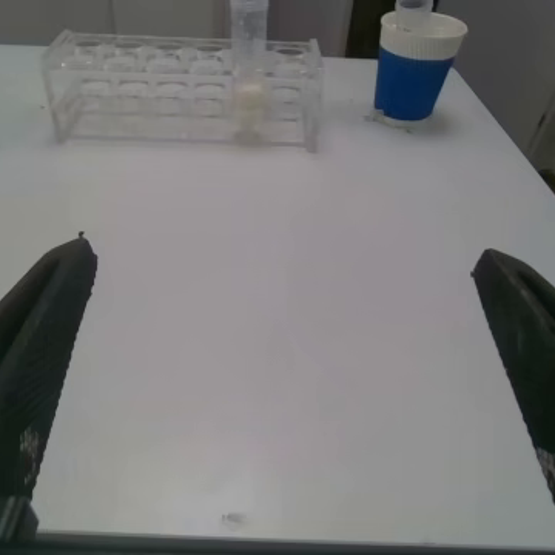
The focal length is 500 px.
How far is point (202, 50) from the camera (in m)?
0.476
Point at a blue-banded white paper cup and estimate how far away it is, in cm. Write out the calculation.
Location: (420, 48)
Endpoints: (377, 67), (448, 72)
Apparent size = sqrt((448 - 377)**2 + (72 - 67)**2) = 71 px
Physical size ~ 6.5 cm
Distance = focal length * physical size / apparent size = 500 * 6.5 / 71 = 45.8 cm
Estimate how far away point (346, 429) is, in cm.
25.0
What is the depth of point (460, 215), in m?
0.390
